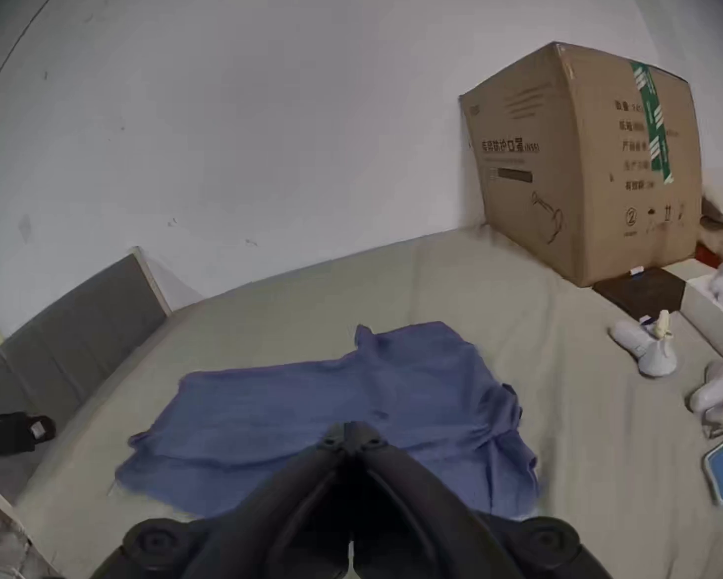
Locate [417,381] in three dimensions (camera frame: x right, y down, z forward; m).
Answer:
(0.084, 0.136, 0.398)

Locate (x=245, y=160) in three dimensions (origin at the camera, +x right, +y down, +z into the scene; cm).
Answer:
(-43.7, -49.9, 95.0)

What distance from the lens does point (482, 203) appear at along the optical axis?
1.020m

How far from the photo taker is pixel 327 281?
89.8 centimetres

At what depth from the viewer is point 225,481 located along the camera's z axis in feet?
0.994

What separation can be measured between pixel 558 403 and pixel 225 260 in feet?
3.990

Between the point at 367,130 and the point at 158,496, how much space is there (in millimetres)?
1146

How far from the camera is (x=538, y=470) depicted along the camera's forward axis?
222 millimetres

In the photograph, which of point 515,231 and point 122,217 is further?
point 122,217

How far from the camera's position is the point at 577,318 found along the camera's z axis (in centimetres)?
40.9

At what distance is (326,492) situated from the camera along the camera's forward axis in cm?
6.7

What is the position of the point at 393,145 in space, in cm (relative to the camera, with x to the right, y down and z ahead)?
(12.0, -52.3, 93.7)

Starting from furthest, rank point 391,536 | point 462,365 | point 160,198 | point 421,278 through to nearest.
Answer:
point 160,198
point 421,278
point 462,365
point 391,536

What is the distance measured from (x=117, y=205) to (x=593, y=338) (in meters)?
1.751

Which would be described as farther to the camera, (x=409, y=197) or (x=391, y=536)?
(x=409, y=197)

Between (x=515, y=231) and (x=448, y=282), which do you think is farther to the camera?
(x=515, y=231)

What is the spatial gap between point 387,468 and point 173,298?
57.87 inches

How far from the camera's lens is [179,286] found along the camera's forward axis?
117.0 cm

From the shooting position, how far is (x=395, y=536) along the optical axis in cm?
6.1

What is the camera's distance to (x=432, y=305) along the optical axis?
23.22 inches

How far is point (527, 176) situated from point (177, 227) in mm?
1310

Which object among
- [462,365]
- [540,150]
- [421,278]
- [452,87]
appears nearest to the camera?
[462,365]

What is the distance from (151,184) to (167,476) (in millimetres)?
1182
